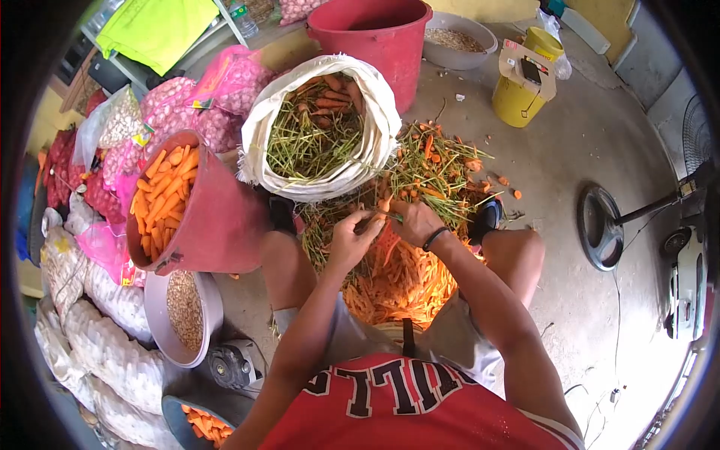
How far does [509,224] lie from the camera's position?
0.90 metres

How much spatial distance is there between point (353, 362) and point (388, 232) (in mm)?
279

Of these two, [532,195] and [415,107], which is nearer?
[532,195]

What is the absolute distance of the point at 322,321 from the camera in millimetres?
397

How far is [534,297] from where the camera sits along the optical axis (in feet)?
2.80

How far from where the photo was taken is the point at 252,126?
613 mm

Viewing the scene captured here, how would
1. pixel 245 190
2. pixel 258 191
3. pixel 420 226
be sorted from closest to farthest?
pixel 420 226 → pixel 245 190 → pixel 258 191

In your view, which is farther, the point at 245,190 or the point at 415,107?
the point at 415,107

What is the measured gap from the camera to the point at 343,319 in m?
0.47

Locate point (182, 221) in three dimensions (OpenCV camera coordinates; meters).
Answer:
(-0.463, -0.024, 0.435)

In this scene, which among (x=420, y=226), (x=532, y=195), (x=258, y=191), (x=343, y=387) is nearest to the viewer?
(x=343, y=387)

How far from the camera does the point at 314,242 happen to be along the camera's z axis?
92.6 centimetres

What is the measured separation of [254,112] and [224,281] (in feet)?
2.60

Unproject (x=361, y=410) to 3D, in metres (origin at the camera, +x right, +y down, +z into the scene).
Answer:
(-0.011, 0.245, 0.247)

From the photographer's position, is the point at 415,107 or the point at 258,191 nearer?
the point at 258,191

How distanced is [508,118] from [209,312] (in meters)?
1.66

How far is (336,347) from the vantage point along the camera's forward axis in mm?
413

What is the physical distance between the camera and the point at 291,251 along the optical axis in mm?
480

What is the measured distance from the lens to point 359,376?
0.33 m

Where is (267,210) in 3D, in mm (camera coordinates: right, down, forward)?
(-432, -90, 914)

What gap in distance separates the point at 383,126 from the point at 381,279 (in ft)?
1.33

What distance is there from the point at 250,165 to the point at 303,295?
0.50 m

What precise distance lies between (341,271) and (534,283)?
38.4cm
